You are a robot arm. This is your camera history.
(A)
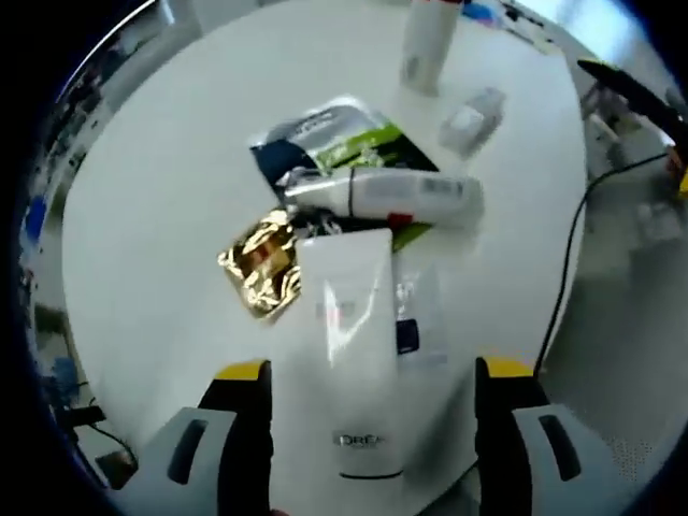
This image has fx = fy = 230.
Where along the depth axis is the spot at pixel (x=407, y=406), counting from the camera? about 13.2 cm
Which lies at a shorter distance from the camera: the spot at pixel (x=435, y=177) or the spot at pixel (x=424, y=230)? the spot at pixel (x=435, y=177)
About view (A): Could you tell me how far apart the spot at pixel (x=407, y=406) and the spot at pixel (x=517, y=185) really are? about 21.0 cm
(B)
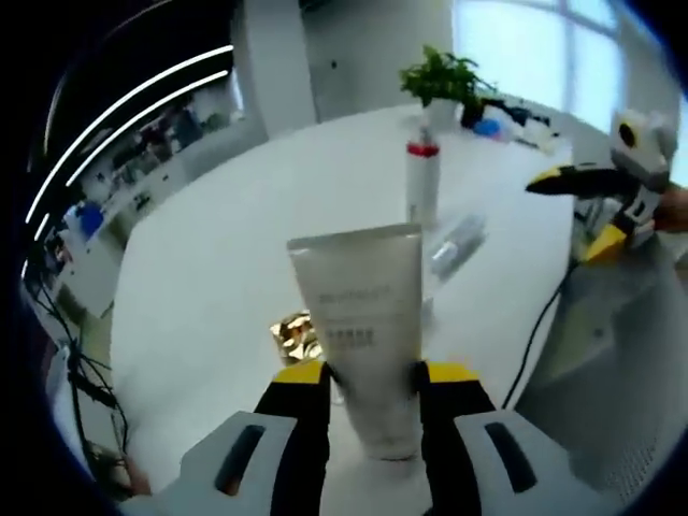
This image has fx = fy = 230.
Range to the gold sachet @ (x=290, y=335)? about 24.0 cm
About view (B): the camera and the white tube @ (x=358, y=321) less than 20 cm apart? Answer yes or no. yes
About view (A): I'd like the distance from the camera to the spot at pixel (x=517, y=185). about 17.1 cm
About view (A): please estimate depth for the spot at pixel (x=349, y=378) about 11.4 cm
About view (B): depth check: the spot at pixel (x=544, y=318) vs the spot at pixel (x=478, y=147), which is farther the spot at pixel (x=478, y=147)
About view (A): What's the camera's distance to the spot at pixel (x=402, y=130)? about 18.0 cm
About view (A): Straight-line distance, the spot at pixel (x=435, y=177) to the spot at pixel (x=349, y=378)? about 12.8 cm
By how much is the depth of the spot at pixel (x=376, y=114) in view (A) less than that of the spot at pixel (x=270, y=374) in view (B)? 3.0 cm
